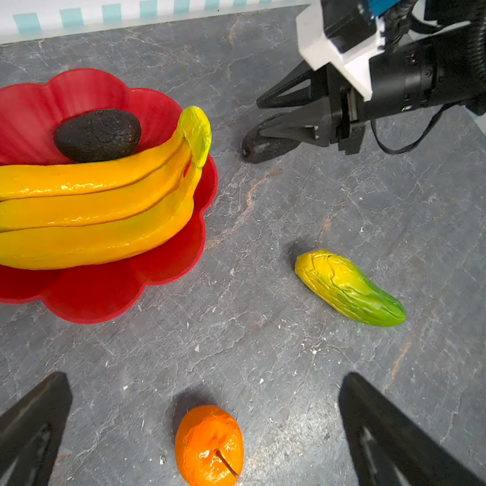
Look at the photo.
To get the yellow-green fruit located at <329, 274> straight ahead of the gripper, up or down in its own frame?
Down
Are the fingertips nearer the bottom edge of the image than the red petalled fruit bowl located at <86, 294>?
Yes
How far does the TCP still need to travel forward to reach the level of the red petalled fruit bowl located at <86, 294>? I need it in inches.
5.4 inches
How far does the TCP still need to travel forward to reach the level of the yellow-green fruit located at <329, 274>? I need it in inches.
7.3 inches
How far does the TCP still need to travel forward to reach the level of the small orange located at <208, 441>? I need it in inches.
2.7 inches
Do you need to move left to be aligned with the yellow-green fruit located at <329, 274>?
No
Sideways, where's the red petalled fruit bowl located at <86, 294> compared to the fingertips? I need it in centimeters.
Left: 10.2 centimeters
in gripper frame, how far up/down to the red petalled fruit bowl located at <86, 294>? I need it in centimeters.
Down: 6.8 centimeters
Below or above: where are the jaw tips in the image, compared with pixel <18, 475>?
Above
